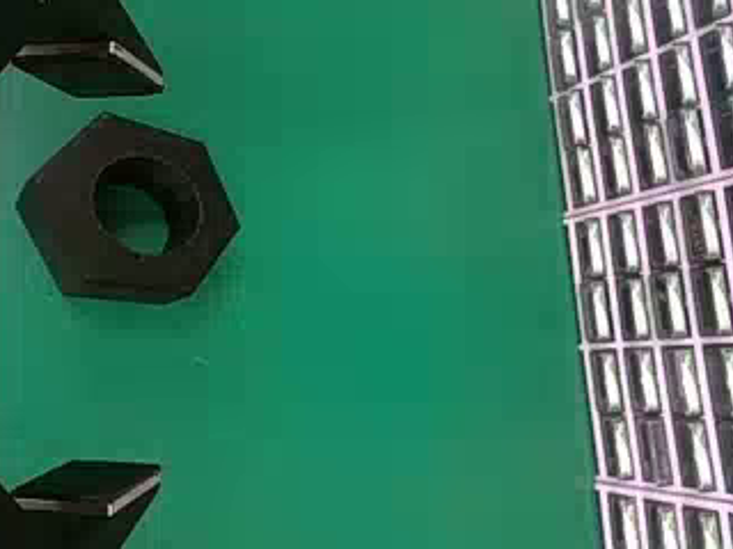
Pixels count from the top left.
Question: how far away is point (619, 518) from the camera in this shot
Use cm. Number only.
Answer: 55.1

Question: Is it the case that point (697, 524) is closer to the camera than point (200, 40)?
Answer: No

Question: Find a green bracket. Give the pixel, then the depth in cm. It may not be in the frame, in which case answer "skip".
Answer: skip

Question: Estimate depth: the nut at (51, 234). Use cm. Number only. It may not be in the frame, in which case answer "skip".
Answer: 22.8

